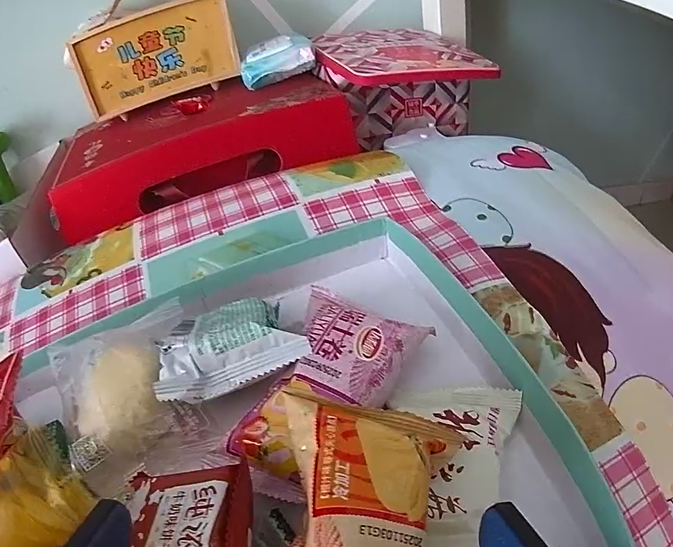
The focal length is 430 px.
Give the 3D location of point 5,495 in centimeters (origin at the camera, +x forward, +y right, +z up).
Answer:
(10.0, -11.6, -7.0)

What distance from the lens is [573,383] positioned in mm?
195

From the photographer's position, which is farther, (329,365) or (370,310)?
(370,310)

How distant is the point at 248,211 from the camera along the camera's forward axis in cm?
32.1

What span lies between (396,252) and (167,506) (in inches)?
7.78

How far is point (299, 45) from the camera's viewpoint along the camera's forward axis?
1.627 ft

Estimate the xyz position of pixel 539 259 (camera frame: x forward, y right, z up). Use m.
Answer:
(0.264, 0.135, 0.015)

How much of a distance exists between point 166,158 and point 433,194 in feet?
0.883

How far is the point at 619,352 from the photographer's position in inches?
8.01

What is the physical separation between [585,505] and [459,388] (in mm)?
79

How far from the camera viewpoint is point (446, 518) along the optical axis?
0.137 meters

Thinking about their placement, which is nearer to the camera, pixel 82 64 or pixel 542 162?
pixel 542 162

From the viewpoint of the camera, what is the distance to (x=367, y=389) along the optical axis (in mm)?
171

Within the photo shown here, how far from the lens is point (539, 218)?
30.0 cm

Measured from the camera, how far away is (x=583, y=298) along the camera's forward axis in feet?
0.775

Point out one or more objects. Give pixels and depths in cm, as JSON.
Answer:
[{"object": "patterned tin", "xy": [399, 76], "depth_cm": 44.4}, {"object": "yellow packet", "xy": [16, 514], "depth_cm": 9.5}, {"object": "red packet", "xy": [191, 527], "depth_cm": 12.0}]

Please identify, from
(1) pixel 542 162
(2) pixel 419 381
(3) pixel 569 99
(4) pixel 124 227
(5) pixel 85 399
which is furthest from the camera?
(3) pixel 569 99

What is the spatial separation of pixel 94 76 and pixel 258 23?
26.3 cm
